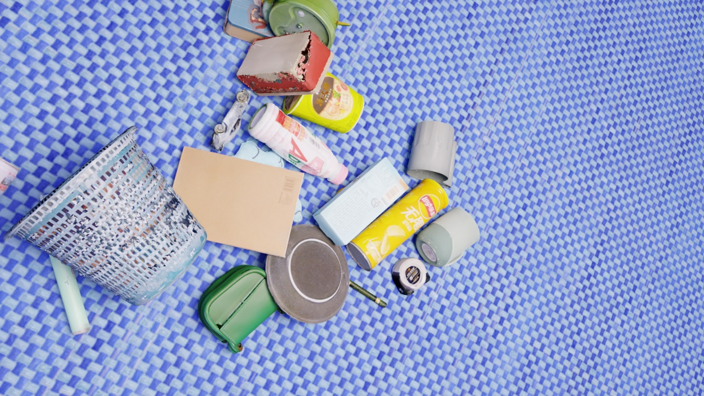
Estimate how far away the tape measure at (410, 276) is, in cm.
99.3
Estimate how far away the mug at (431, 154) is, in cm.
102.2
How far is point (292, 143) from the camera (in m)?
0.879
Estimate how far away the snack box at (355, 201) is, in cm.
92.7
